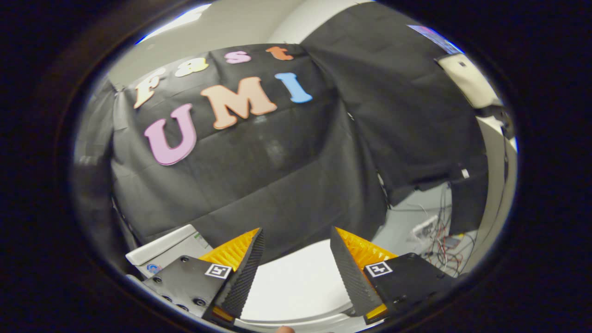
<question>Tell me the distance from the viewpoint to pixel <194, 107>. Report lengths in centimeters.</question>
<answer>54.8</answer>
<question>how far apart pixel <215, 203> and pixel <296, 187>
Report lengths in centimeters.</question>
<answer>37.6</answer>
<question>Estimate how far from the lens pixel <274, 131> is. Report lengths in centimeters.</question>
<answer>69.1</answer>
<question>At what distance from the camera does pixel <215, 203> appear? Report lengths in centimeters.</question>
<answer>56.7</answer>
